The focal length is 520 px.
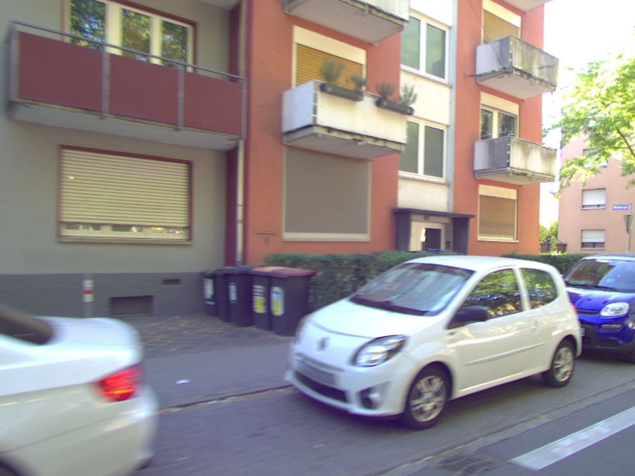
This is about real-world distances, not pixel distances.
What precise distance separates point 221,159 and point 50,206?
10.7ft

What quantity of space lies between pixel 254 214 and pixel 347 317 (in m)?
6.39

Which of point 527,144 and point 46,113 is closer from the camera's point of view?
point 46,113

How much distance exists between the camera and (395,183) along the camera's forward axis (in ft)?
43.6

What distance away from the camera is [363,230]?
12.7 m

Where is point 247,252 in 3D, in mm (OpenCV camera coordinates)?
(-1427, 290, 10922)

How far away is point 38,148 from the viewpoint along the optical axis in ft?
30.4

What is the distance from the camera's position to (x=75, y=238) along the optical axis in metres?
9.53

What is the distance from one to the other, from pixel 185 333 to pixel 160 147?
12.4 ft

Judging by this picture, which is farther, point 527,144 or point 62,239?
point 527,144

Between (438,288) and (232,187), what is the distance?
21.7 ft

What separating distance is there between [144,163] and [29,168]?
1914 mm

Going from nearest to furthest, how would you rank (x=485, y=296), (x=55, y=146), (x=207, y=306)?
(x=485, y=296), (x=55, y=146), (x=207, y=306)

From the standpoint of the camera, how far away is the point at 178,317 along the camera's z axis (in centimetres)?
994

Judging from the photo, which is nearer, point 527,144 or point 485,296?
point 485,296

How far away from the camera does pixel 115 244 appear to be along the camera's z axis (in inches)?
390

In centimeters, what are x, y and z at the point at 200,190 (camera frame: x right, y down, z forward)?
(-233, -92, 1082)

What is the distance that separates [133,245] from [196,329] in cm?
223

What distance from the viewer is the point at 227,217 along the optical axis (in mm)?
10977

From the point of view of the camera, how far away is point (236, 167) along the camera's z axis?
10788 mm

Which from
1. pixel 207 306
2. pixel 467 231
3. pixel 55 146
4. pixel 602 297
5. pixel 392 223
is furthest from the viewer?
pixel 467 231

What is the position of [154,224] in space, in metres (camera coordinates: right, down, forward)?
(-3.14, -0.25, 10.50)

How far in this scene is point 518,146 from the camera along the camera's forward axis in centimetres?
1434
